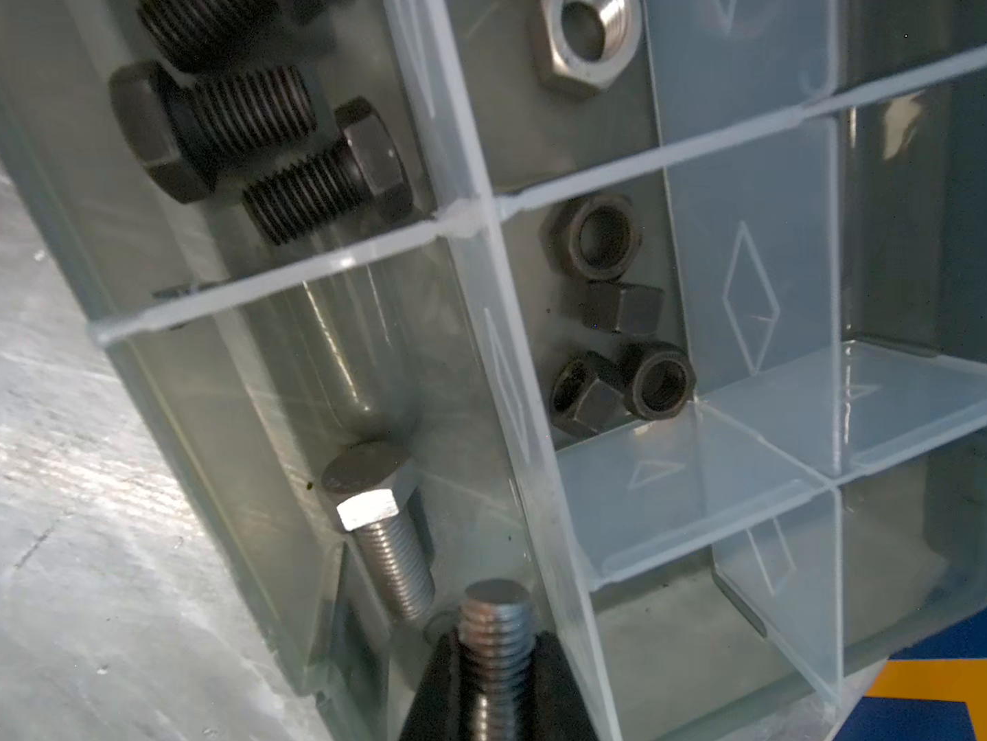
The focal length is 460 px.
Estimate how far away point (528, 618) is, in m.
0.089
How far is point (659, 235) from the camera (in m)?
0.137
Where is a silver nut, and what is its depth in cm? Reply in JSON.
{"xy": [578, 75], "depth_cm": 10.9}
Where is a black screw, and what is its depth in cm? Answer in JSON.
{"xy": [199, 27], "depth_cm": 9.2}
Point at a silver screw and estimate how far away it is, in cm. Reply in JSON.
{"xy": [368, 479], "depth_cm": 11.7}
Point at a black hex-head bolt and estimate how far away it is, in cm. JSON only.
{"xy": [189, 130], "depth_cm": 9.1}
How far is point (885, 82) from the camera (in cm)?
8.0
